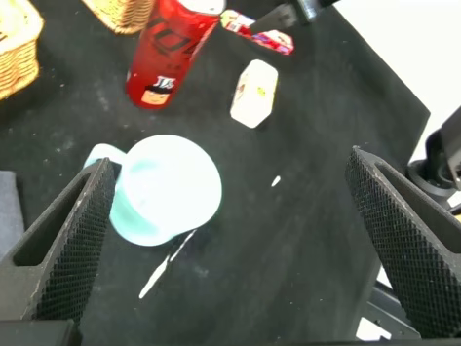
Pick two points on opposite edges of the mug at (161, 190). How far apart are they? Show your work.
Physical size ≈ 7.7 cm
Edges: (140, 141), (181, 233)
Apparent size = √((181 − 140)² + (233 − 141)²) = 101 px
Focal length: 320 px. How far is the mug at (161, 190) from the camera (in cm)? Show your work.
Depth = focal length × physical size ÷ apparent size = 320 × 7.7 ÷ 101 = 24.4 cm
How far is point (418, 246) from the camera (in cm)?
8.1
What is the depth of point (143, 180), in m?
0.23
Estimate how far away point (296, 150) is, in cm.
46.1
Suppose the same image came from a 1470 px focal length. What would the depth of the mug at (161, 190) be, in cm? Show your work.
Depth = focal length × physical size ÷ apparent size = 1470 × 7.7 ÷ 101 = 112.1 cm
